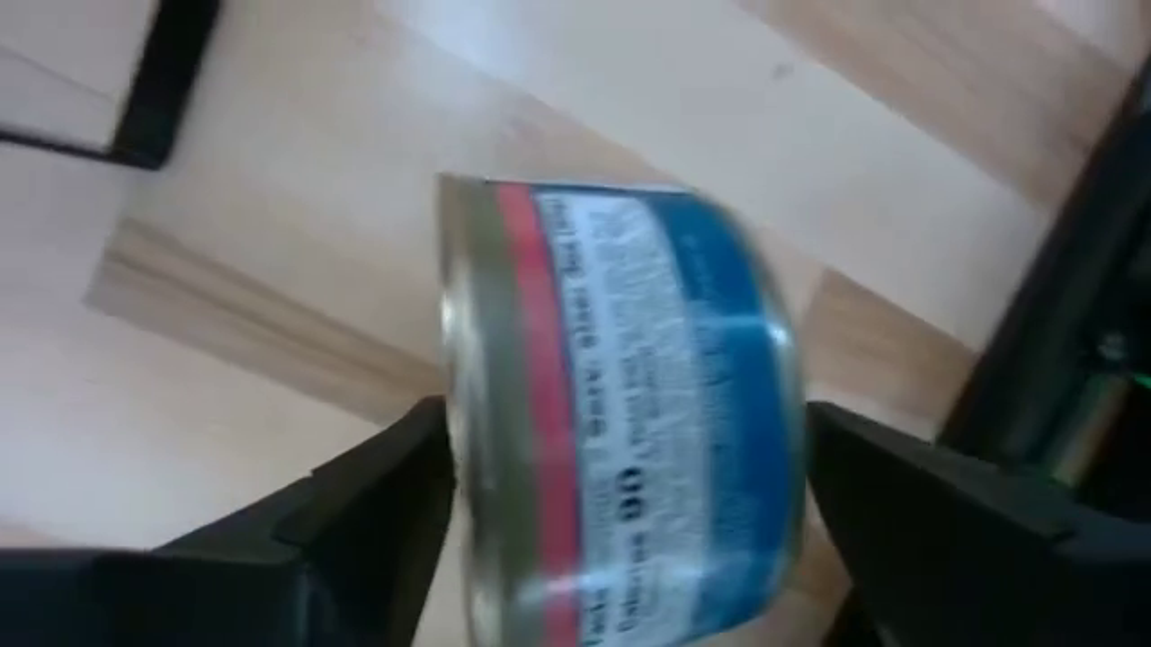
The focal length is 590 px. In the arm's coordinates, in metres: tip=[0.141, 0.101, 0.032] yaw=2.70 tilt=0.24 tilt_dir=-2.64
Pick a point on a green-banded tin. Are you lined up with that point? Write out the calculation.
Green-banded tin: at (624, 401)
Going straight down, the gripper lands at: (640, 427)
Offset right in the image: about -0.009 m
Offset up in the image: about 0.015 m
Image right, in the arm's axes = (cos(yaw), sin(yaw)) = (cos(2.70), sin(2.70)) = (-0.904, 0.427)
Image up, in the arm's axes = (-sin(yaw), cos(yaw)) = (-0.427, -0.904)
Move = offset right * image right + offset up * image up = -0.009 * (-0.904, 0.427) + 0.015 * (-0.427, -0.904) = (0.002, -0.017) m
Target = tip + move = (0.141, 0.101) + (0.002, -0.017) = (0.143, 0.084) m
Distance to move = sqrt(0.002^2 + (-0.017)^2) = 0.017 m
Lined up (within 0.02 m)? 0.017 < 0.02, so yes
